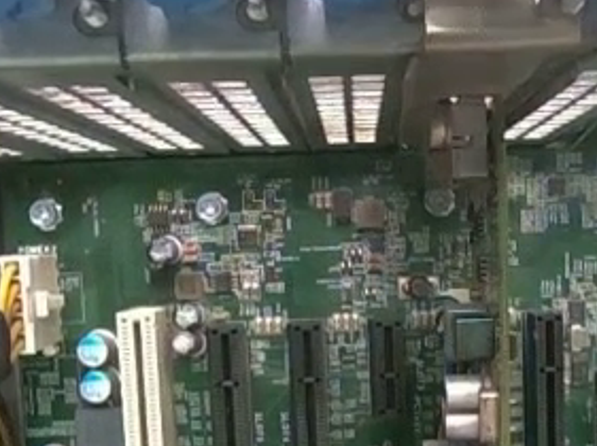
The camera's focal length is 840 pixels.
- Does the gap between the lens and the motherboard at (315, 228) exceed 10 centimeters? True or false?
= True.
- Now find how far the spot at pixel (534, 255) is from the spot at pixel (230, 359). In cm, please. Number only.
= 8.4
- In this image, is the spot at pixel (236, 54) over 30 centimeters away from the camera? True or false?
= False.
